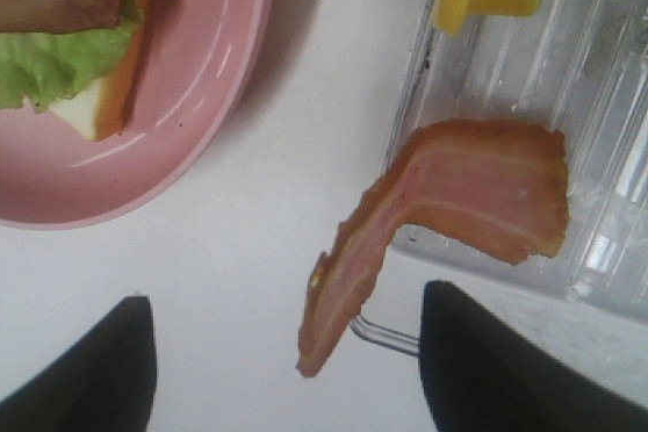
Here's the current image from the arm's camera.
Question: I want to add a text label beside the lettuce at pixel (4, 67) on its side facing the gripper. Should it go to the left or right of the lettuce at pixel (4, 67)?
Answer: right

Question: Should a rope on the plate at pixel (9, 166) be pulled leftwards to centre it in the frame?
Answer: no

